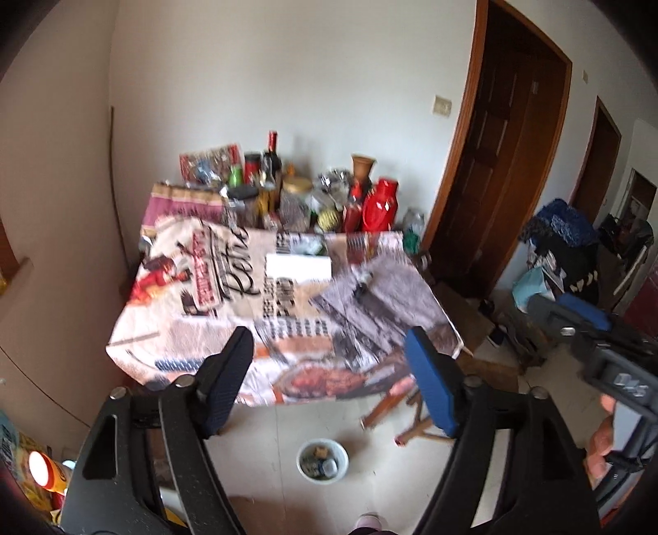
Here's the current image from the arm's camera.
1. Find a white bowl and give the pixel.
x=323, y=460
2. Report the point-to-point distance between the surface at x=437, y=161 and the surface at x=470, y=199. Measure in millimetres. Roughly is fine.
953
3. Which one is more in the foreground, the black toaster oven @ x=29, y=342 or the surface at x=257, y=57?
black toaster oven not visible
